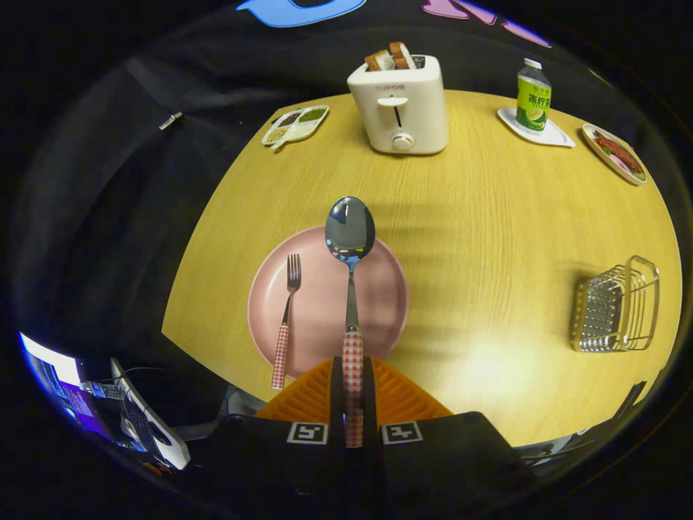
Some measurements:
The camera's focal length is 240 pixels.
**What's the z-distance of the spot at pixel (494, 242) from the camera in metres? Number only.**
0.248

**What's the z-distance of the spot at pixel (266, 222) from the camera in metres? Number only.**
0.388

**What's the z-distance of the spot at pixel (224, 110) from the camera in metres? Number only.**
0.640

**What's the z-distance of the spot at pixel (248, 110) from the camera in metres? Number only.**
0.665

